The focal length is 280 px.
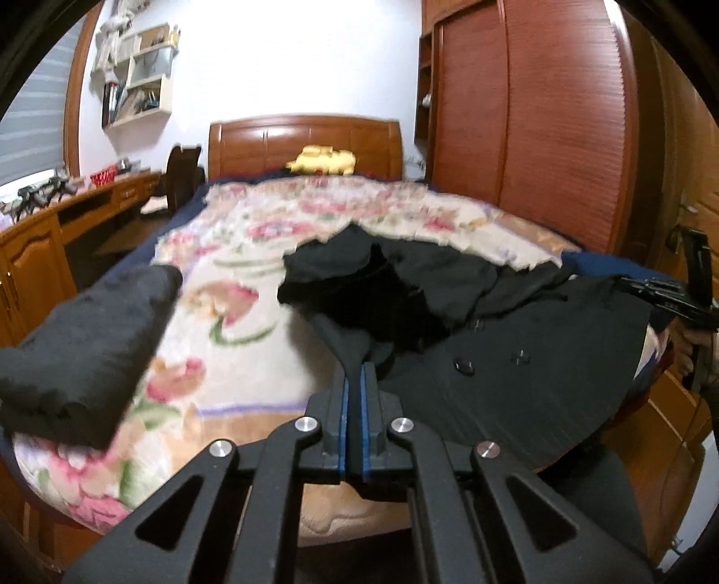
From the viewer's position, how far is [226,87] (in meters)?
1.442

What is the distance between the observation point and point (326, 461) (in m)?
0.065

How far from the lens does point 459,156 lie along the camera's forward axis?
1480mm

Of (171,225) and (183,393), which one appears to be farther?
(171,225)

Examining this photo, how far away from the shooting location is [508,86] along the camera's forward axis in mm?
910

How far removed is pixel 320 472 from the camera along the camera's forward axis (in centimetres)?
6.3

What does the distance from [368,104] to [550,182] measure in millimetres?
1589

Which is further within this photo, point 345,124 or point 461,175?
point 345,124

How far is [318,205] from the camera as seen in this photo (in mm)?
1162

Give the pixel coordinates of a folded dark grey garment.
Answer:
[86, 351]

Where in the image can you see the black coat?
(517,360)

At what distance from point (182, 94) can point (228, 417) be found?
91.84 inches

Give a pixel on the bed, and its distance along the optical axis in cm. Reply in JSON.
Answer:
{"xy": [306, 139], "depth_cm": 176.3}

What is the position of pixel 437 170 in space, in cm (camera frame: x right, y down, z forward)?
(56.8, -90.2, 174.0)

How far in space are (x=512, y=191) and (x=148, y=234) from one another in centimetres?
178.2

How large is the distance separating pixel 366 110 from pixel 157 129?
1695mm

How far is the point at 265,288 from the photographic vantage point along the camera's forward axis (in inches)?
19.36

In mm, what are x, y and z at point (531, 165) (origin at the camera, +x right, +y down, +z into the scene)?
(791, -603, 962)

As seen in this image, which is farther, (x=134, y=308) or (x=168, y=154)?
(x=168, y=154)

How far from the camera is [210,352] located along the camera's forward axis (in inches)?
12.85
